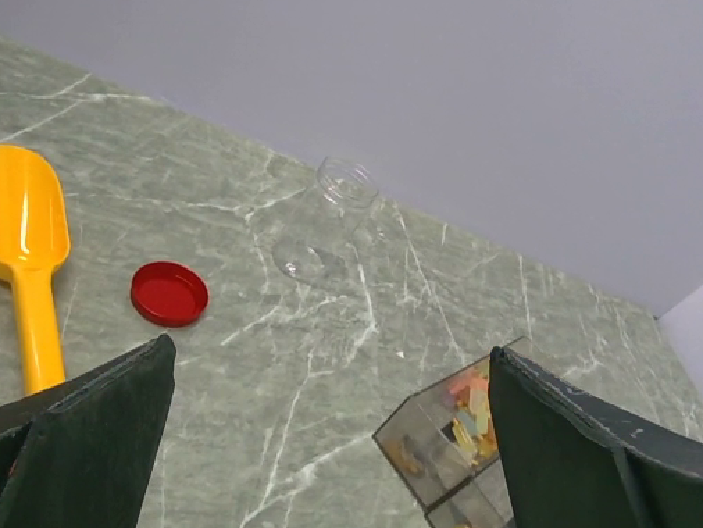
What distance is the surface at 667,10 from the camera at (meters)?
About 0.638 m.
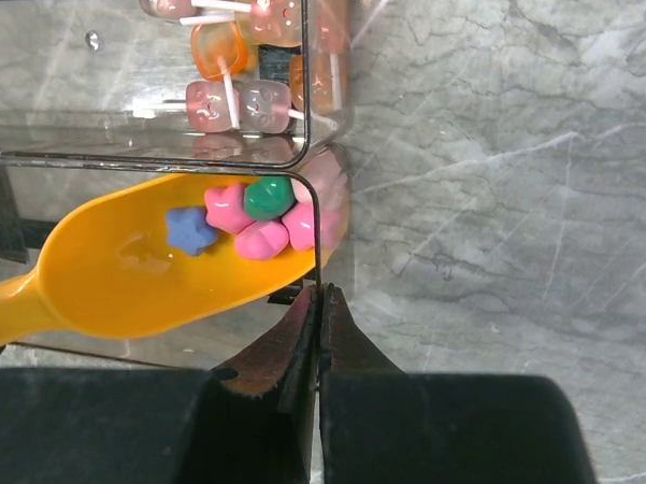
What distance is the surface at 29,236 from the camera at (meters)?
About 0.233 m.
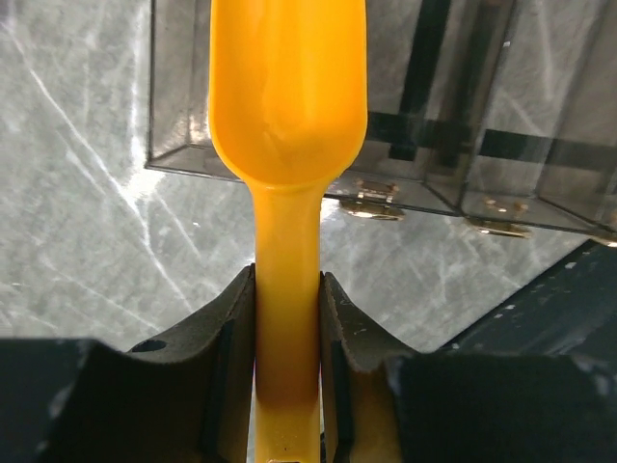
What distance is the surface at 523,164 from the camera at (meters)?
About 0.250 m.
